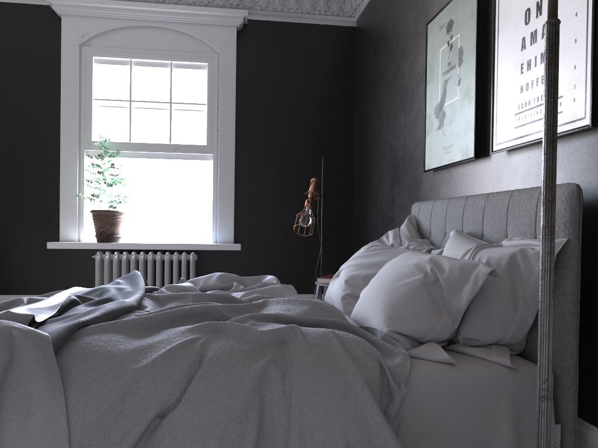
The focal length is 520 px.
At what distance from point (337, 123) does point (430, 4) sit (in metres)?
2.31

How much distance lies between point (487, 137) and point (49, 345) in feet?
8.04

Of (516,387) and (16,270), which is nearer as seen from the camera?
(516,387)

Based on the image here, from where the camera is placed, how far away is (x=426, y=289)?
2.20 m

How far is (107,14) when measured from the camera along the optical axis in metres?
5.51

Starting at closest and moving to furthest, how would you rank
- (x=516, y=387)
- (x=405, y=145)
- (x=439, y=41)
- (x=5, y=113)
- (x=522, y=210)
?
1. (x=516, y=387)
2. (x=522, y=210)
3. (x=439, y=41)
4. (x=405, y=145)
5. (x=5, y=113)

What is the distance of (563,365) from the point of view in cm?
203

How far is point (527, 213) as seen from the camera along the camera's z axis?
2265 millimetres

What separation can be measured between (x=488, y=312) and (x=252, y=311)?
1.09 metres

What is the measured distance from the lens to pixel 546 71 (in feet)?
4.26

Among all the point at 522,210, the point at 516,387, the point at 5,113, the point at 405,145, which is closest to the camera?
the point at 516,387

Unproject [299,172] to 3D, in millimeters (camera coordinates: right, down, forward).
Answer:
(3, -711, 5989)

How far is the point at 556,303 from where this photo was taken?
81.3 inches

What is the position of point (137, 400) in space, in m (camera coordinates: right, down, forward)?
(-0.54, 0.56, 1.74)

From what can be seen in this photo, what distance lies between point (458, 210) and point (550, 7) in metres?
1.73

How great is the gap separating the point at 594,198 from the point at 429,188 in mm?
1737

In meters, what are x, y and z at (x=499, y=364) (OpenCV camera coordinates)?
(0.79, 0.51, 2.03)

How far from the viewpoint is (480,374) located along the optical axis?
1.99m

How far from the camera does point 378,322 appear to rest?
224cm

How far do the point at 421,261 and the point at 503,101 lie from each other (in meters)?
1.04

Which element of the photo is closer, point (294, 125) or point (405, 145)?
point (405, 145)

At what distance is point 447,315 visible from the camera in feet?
7.15

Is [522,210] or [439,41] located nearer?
[522,210]
